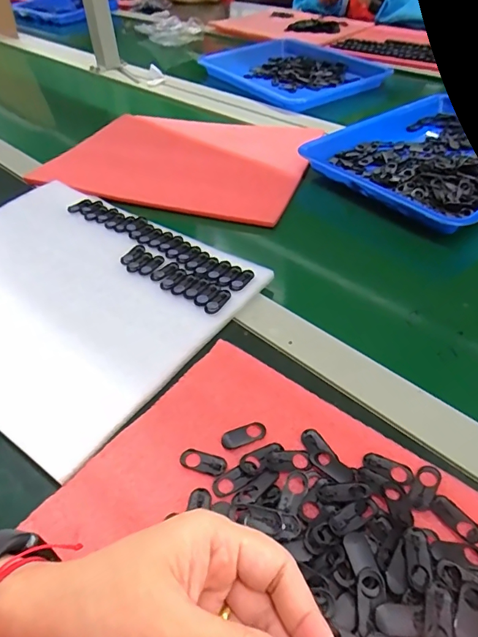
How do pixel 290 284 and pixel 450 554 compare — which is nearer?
pixel 450 554

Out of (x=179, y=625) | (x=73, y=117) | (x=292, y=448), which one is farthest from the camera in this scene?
(x=73, y=117)

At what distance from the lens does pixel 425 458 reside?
0.968ft

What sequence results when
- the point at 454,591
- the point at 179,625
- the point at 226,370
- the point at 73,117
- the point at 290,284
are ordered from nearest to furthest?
the point at 179,625 < the point at 454,591 < the point at 226,370 < the point at 290,284 < the point at 73,117

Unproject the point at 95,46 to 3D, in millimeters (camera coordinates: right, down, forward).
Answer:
(-317, -600, 986)

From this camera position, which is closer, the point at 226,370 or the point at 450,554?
the point at 450,554

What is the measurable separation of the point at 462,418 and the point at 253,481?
0.16m

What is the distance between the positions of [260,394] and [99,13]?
0.94 m

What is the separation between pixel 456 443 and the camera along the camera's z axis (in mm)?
319

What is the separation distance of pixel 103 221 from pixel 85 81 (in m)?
0.68

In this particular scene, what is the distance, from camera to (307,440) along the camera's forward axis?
306 mm

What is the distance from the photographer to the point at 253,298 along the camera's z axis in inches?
16.42

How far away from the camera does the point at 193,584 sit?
18.4 cm

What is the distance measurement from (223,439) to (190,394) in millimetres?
49

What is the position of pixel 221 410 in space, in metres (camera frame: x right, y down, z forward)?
(-0.013, 0.067, 0.329)

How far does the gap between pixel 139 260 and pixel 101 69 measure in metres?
0.77

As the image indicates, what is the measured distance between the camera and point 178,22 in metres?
1.22

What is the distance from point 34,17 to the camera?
1.43 m

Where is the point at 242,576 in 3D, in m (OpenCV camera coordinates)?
(0.001, 0.112, 0.194)

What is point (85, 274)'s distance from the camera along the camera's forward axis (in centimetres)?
44.9

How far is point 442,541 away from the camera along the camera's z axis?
0.25m

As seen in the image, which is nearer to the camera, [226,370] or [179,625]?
[179,625]

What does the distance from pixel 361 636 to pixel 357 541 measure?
0.04 meters
